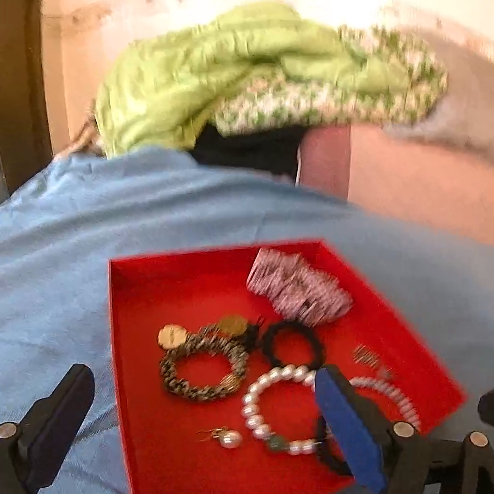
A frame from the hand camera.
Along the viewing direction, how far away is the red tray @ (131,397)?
7.6 inches
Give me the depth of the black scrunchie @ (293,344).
9.4 inches
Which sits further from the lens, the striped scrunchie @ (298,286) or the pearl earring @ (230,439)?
The striped scrunchie
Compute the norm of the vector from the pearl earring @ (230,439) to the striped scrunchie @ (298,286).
5.8 inches
